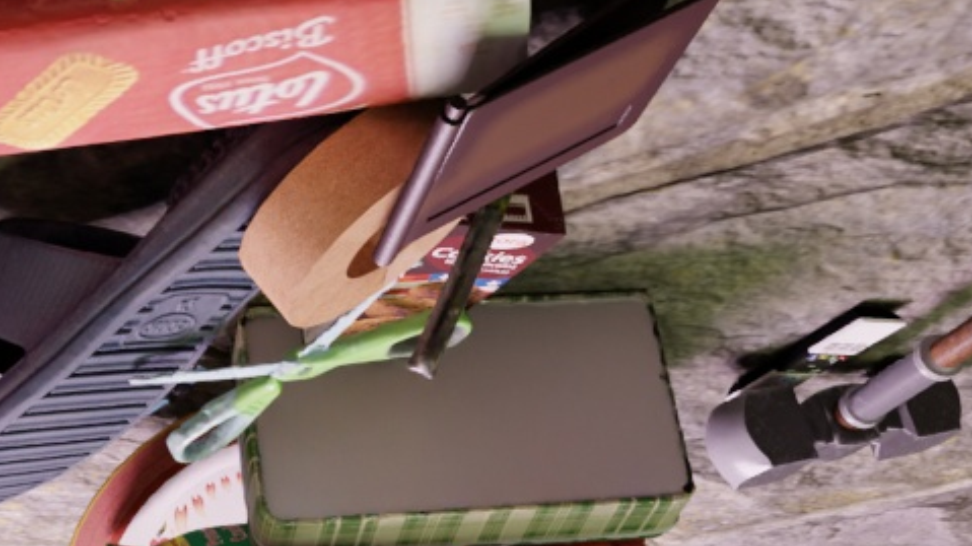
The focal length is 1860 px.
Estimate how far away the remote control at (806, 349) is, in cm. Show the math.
Opposite edges: (728, 395), (903, 303)
Real size across the line of sight ≈ 10.5 cm
Size in pixels = √((903 - 728)² + (395 - 303)²) = 198 px
Depth = focal length × real size / size in pixels = 1860 × 10.5 / 198 = 98.6 cm
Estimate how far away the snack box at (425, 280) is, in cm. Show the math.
Opposite edges: (341, 342), (565, 216)
Real size across the line of sight ≈ 10.8 cm
Size in pixels = √((565 - 341)² + (342 - 216)²) = 257 px
Depth = focal length × real size / size in pixels = 1860 × 10.8 / 257 = 78.2 cm
